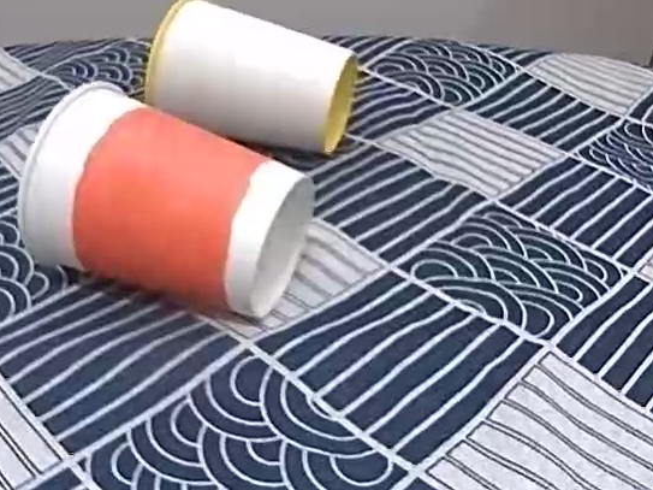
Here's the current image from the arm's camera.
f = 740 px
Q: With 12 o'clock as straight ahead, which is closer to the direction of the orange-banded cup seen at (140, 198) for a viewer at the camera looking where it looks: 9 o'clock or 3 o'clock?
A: 9 o'clock
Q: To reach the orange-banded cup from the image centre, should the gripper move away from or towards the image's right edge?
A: away from
